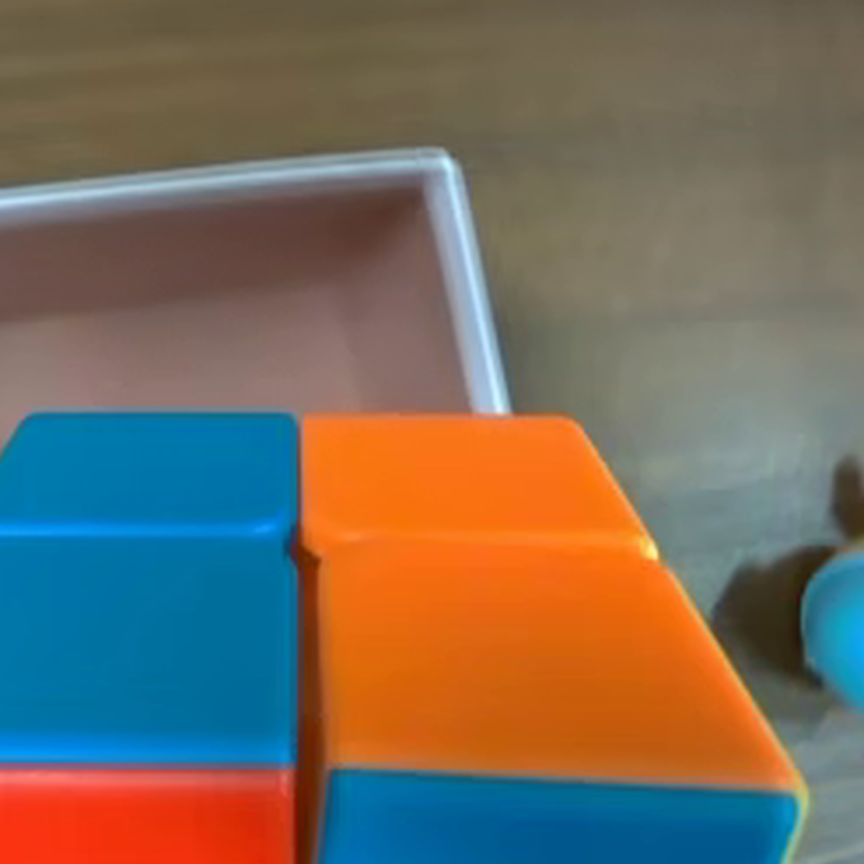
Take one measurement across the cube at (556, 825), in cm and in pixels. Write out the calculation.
Actual size: about 2.4 cm
Endpoints: (323, 816), (792, 836)
Apparent size = sqrt((792 - 323)^2 + (836 - 816)^2) = 469 px
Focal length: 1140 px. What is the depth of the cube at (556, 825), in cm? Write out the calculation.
Distance from the camera = focal length * actual size / apparent size = 1140 * 2.4 / 469 = 5.8 cm
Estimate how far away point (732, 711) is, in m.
0.061
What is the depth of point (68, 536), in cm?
7.9
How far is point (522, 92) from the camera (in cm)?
35.2
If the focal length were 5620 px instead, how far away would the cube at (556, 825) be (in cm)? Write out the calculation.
Distance from the camera = focal length * actual size / apparent size = 5620 * 2.4 / 469 = 28.8 cm
